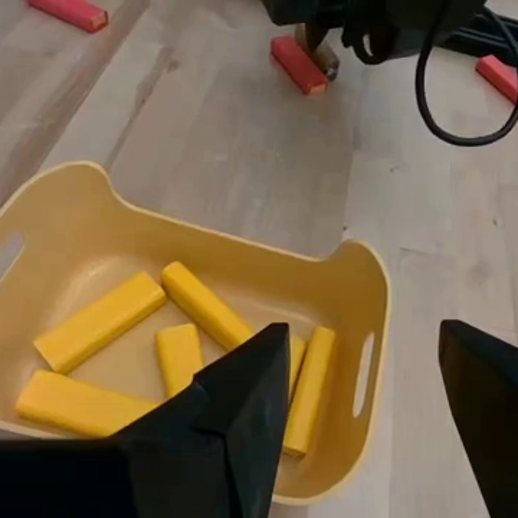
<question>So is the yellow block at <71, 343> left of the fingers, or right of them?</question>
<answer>left</answer>
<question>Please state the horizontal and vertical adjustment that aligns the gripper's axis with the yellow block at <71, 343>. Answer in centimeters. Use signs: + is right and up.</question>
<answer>[-15.2, -7.9]</answer>
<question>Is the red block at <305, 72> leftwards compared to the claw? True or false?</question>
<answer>true</answer>
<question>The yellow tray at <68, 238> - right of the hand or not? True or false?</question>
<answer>false</answer>
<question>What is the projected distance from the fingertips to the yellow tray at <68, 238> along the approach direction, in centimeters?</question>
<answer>16.7</answer>
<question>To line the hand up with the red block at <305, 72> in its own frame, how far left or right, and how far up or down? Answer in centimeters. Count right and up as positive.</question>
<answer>[-2.7, 6.9]</answer>
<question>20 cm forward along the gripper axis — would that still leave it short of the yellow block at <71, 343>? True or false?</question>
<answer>false</answer>
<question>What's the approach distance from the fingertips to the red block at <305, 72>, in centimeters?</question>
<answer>38.7</answer>
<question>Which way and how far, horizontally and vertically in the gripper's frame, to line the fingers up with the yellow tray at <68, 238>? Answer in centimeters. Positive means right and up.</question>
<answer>[-16.2, -2.8]</answer>
